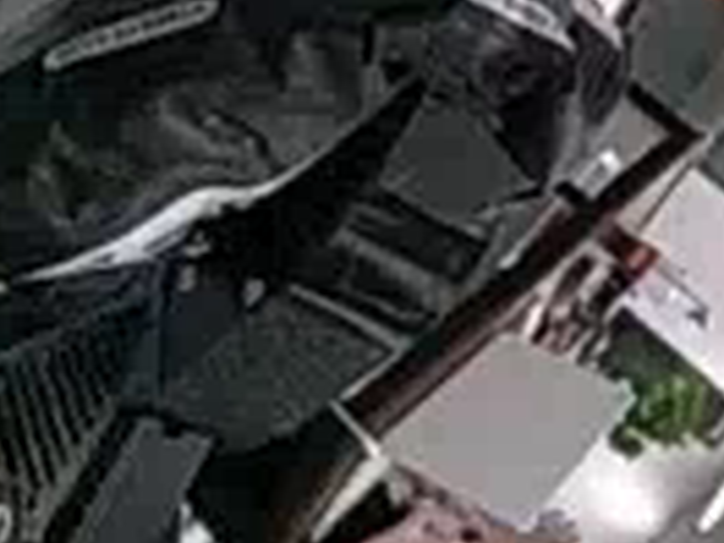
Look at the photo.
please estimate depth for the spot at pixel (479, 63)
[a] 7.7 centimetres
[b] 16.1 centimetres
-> [b] 16.1 centimetres
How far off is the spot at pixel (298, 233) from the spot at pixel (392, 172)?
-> 1.8 centimetres
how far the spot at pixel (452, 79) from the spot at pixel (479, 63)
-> 0.4 centimetres
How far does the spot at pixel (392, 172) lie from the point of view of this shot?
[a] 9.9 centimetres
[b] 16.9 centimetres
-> [b] 16.9 centimetres
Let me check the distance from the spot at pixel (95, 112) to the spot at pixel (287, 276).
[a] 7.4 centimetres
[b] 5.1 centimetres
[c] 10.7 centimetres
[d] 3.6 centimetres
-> [d] 3.6 centimetres
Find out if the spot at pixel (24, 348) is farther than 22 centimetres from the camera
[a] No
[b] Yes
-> [a] No
